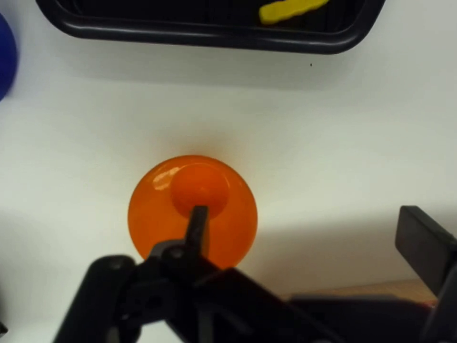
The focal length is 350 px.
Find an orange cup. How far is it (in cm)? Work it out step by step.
Pixel: (191, 181)
Edges: (130, 201), (257, 217)
Size in the image = √((257 - 130)² + (217 - 201)²) = 128 px
True size ≈ 7.6 cm
Depth = focal length × true size / size in the image = 350 × 7.6 / 128 = 20.8 cm
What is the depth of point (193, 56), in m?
0.27
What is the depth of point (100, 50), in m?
0.27
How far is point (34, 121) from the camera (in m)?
0.28
